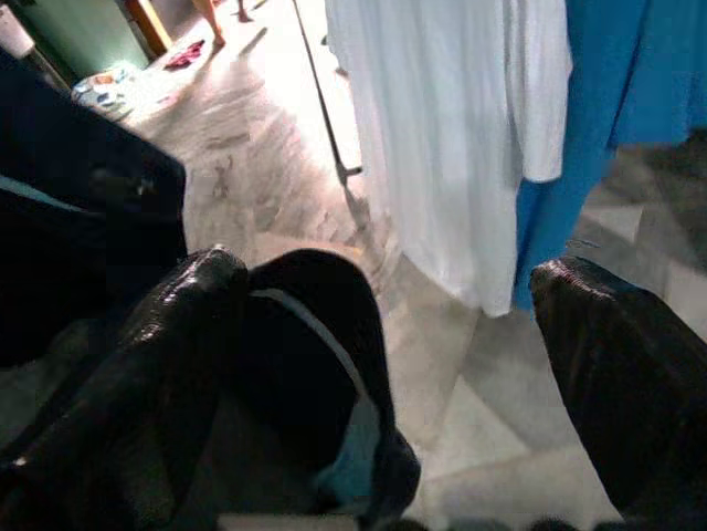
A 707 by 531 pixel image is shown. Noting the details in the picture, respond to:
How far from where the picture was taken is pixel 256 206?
1.304 metres

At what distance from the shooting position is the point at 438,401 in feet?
2.642

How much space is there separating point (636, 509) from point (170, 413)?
0.072 meters

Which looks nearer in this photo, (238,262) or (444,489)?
(238,262)

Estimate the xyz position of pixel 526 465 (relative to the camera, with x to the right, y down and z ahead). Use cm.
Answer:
(27.6, 32.7, 70.9)

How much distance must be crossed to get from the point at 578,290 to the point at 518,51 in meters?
0.493

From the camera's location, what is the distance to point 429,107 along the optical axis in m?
0.641

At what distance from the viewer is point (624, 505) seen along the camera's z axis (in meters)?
0.071

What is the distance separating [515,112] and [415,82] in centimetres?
15.6

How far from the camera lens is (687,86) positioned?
48.4 centimetres

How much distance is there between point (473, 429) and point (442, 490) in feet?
0.364

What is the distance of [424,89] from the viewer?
2.056ft

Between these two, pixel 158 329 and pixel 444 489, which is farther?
pixel 444 489

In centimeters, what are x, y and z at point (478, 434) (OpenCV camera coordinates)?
(21.3, 29.5, 75.4)

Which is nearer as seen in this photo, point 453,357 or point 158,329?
point 158,329

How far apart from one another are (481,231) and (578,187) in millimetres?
168

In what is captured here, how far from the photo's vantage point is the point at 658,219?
897 millimetres

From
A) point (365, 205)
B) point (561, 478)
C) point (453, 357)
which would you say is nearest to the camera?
point (561, 478)

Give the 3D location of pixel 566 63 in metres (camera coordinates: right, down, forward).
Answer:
(0.226, -0.207, 0.472)

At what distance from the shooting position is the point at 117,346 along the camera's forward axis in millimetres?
63

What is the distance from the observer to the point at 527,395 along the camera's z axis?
0.770 meters

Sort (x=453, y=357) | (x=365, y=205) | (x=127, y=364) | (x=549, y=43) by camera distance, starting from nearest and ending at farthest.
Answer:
(x=127, y=364), (x=549, y=43), (x=453, y=357), (x=365, y=205)

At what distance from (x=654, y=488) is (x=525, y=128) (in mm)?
541
